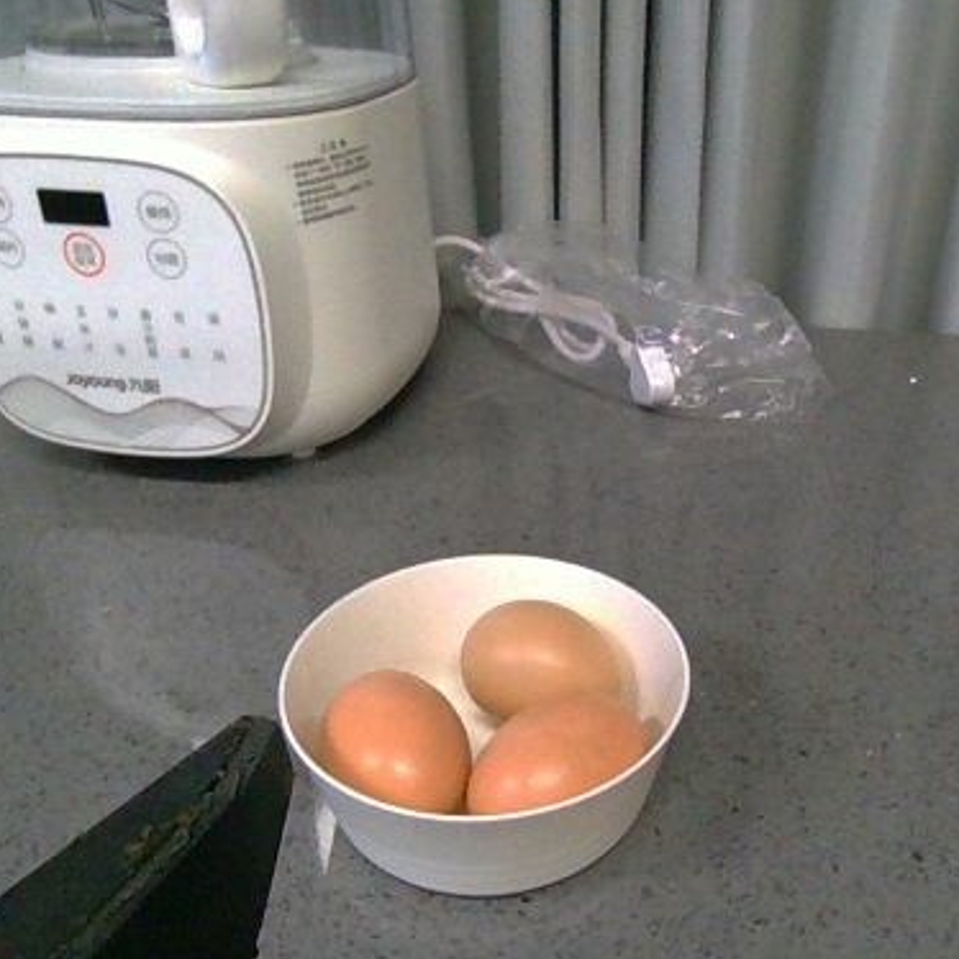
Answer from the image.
Relative to the end effector, the egg at [391, 739] falls on the left.
With respect to the fingers, the bowl at [403, 621] is located on the left.
Only counting the approach direction, the egg at [391, 739] is forward of the fingertip plane by 13.9 centimetres.
Depth-wise, along the approach, the bowl at [403, 621] lies in front of the fingers by 20.4 centimetres.
